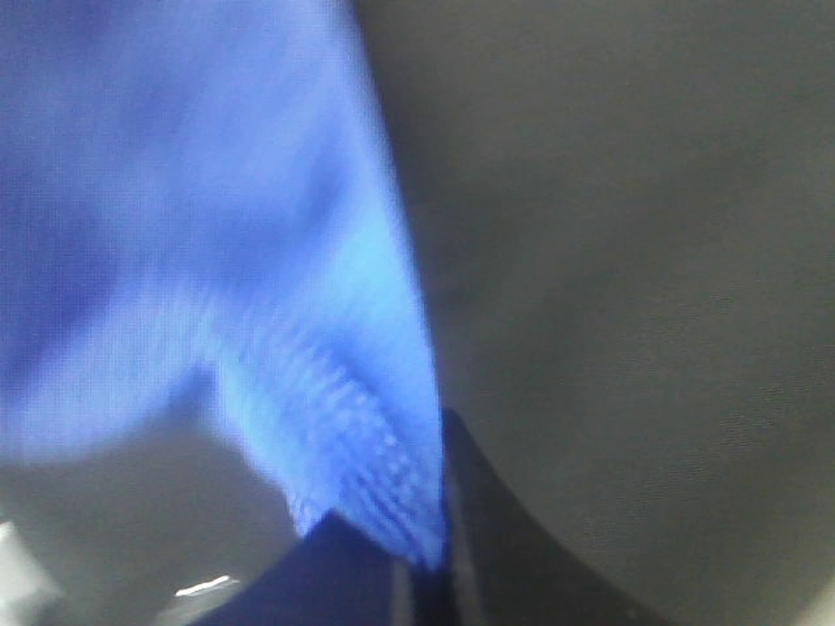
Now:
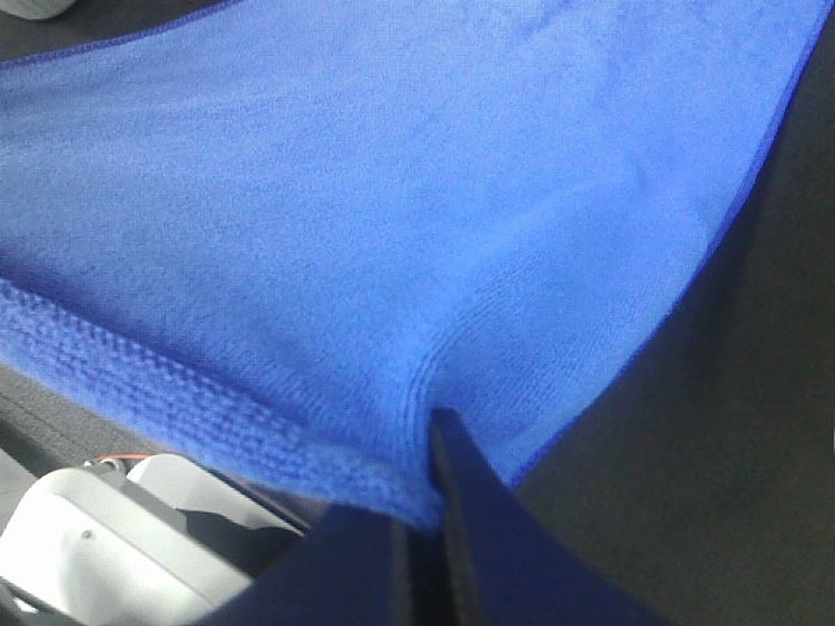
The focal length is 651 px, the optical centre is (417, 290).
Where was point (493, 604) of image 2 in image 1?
on the gripper
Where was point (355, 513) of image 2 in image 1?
on the gripper
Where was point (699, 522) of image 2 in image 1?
out of view
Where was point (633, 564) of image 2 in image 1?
out of view
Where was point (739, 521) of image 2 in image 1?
out of view
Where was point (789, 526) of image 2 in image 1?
out of view
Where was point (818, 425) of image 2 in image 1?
out of view
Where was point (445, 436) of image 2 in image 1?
on the gripper
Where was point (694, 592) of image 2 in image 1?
out of view
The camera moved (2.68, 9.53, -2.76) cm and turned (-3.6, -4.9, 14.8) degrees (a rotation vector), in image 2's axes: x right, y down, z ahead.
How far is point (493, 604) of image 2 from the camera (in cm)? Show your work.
In image 1: it moves with the camera, so can't triangulate
Depth by eye ≈ 6.3 cm
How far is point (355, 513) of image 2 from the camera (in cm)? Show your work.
In image 1: it moves with the camera, so can't triangulate
Depth by eye ≈ 8.3 cm
